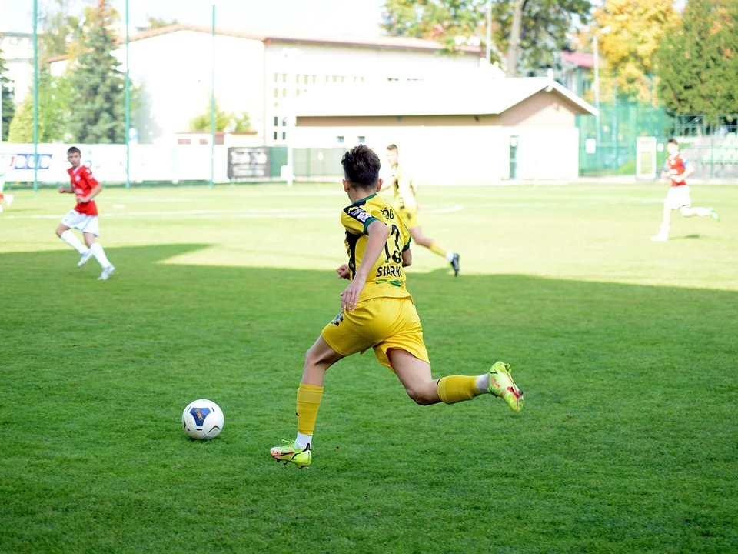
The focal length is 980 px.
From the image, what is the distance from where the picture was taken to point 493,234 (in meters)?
21.8

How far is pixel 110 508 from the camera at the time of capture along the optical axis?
15.3ft

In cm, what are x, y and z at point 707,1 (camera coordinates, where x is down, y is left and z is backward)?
(-1700, -2094, -6118)

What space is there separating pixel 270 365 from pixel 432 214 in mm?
20632

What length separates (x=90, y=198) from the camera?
13566mm

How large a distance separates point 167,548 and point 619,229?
1997 cm

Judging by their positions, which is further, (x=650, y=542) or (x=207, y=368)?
(x=207, y=368)

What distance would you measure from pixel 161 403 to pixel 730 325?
6170 mm

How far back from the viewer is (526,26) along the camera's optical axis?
67.6 meters

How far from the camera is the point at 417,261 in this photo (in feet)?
56.4

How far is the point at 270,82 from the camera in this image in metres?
69.8

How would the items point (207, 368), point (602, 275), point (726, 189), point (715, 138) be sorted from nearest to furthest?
point (207, 368) < point (602, 275) < point (726, 189) < point (715, 138)

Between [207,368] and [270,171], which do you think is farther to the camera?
[270,171]

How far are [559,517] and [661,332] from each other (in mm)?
5597

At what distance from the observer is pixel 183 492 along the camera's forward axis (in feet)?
16.2

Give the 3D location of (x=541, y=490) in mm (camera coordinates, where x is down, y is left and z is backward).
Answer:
(1091, -882, -5046)

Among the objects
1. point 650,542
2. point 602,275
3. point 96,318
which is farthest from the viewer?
point 602,275

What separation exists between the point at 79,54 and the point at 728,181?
124 ft

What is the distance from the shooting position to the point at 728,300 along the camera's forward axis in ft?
39.3

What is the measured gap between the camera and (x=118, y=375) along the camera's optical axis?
25.1 feet

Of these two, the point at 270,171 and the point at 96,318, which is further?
the point at 270,171

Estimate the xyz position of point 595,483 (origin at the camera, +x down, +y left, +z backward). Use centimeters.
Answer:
(108, -119, -517)

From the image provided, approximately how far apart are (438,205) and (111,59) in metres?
33.7
